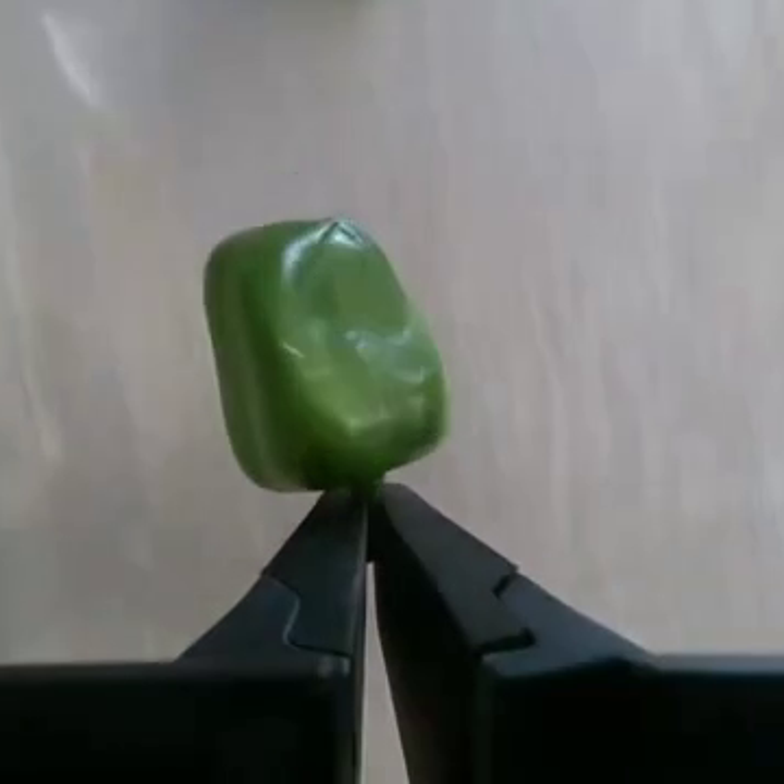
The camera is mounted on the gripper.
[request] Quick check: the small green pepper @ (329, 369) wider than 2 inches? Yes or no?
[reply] No
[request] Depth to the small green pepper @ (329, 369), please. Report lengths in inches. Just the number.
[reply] 3.7
